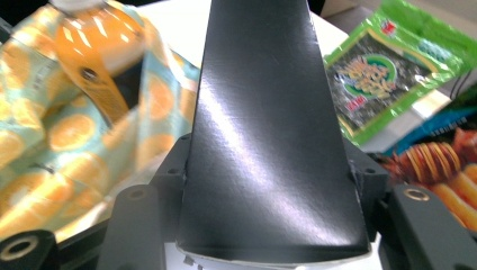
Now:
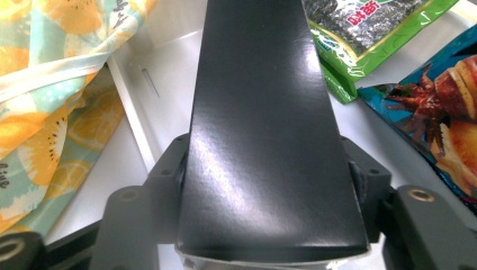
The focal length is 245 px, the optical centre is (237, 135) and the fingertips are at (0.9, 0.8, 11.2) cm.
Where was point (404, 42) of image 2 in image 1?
[382, 125]
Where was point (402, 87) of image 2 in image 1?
[382, 157]
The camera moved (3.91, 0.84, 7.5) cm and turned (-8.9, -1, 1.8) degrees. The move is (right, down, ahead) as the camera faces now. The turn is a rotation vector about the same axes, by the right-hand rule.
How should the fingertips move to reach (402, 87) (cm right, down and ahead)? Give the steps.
Same point in image 1: (382, 157)
Lens distortion: small
Without the rotation = (382, 157) rotated by (8.9, 1, -1.8) degrees = (388, 114)
Shift in y = 114 - 87 = 27 px
Pixels from centre = 114 - 135 = -21 px
Depth = (focal length * move down - pixels from centre * move ahead) / shift = (245 * 0.84 - (-21) * 7.5) / 27 = (205.8 - (-157.5)) / 27 = 363.3 / 27 = 13.5 cm
Right of the camera = (x - centre x) * depth / focal length = (402 - 237) * 13.5 / 245 = 9.1 cm
Down from the camera = (y - centre y) * depth / focal length = (87 - 135) * 13.5 / 245 = -2.6 cm
Offset = (right, down, depth) - fingertips = (9.1, -2.6, 13.5) - (0.9, 0.8, 11.2) = (8.2, -3.4, 2.3) cm
Between the fingers? no
